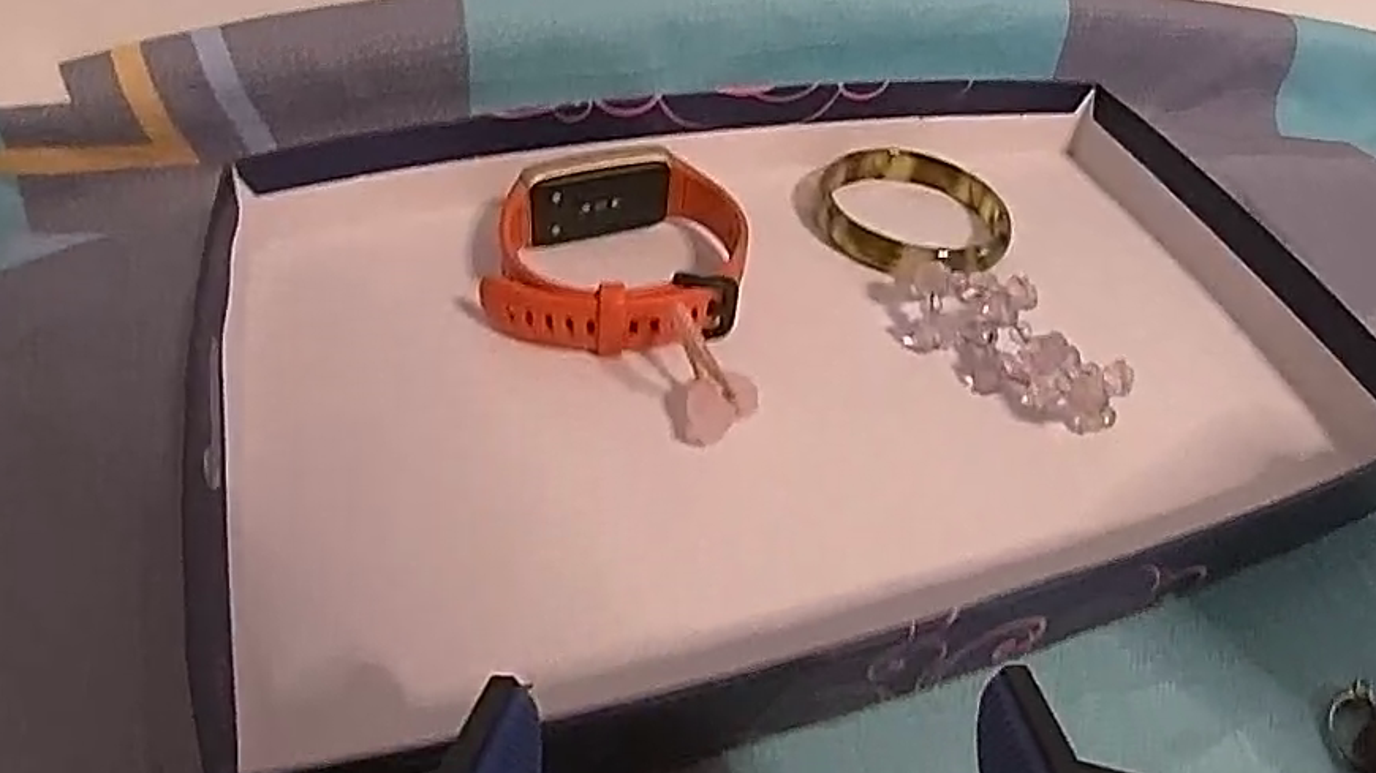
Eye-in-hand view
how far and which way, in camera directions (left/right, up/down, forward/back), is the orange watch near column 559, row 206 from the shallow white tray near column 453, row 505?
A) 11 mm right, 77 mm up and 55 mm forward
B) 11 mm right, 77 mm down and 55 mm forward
A
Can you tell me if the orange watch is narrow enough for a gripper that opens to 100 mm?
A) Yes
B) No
A
